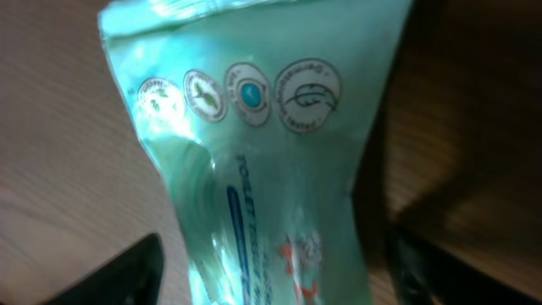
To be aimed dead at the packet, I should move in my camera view up.
